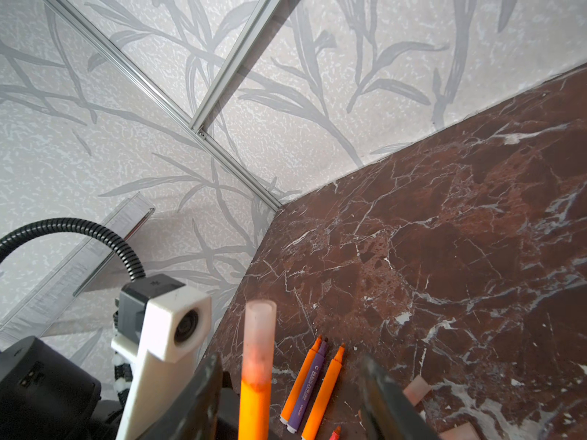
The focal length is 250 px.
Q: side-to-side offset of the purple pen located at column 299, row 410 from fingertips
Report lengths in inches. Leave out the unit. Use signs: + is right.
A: 0.8
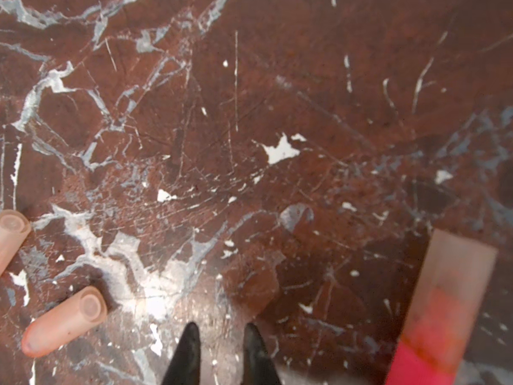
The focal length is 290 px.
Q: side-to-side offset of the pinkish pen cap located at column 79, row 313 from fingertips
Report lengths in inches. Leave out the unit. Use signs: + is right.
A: -2.2
